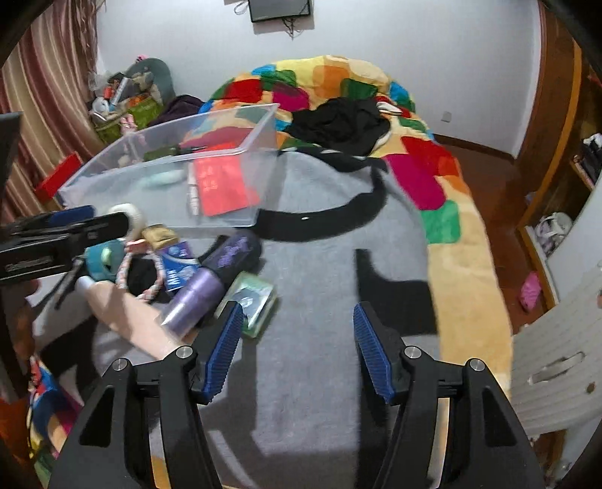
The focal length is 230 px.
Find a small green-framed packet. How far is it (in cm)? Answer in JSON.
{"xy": [256, 301], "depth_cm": 13.5}
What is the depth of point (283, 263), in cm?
16.9
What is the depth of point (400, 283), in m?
0.149
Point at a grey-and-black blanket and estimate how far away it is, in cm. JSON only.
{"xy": [323, 271], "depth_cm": 16.2}
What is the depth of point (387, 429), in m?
0.087
